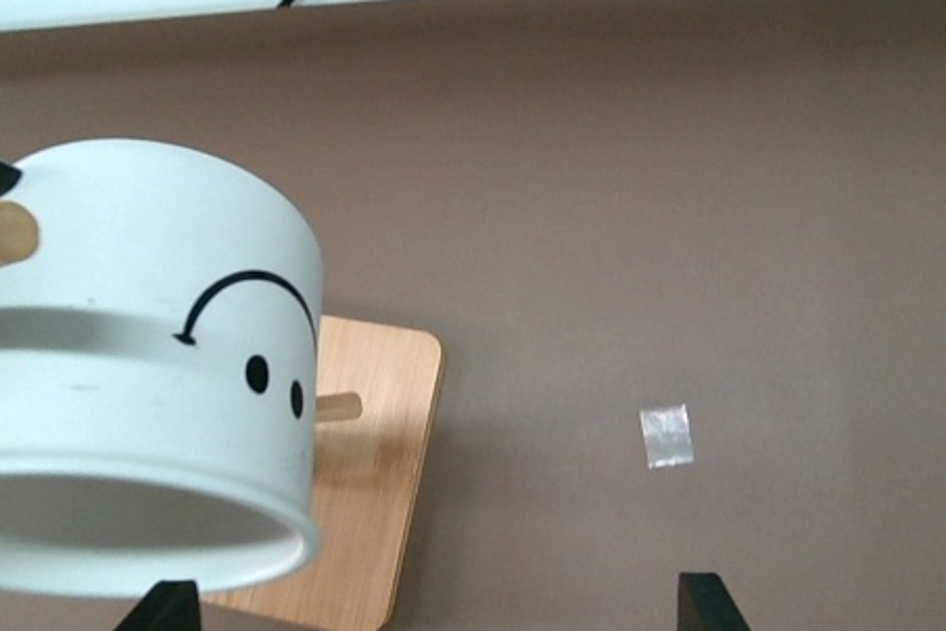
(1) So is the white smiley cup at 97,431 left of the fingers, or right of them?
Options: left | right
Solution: left
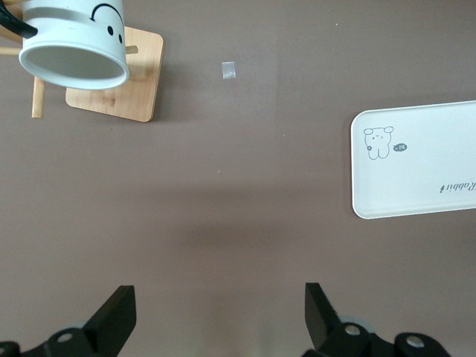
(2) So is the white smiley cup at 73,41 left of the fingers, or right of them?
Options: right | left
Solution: left
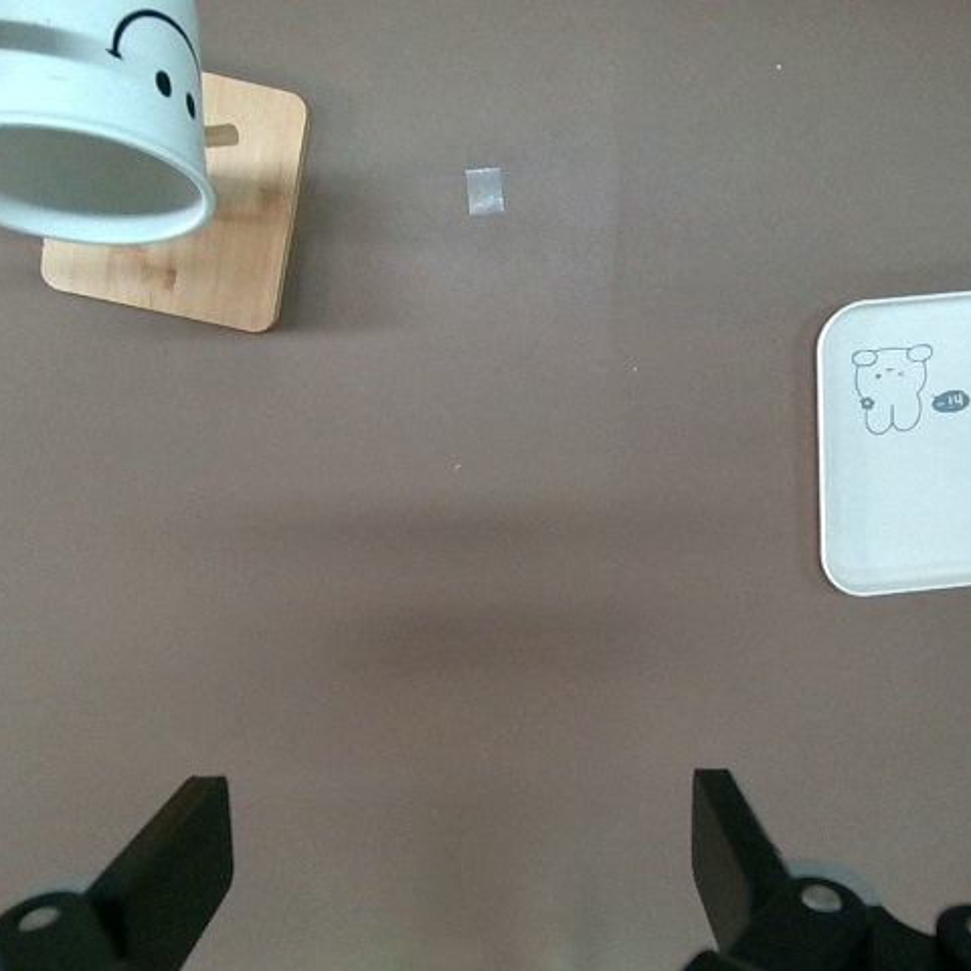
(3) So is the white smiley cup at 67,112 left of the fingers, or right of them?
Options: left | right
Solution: left
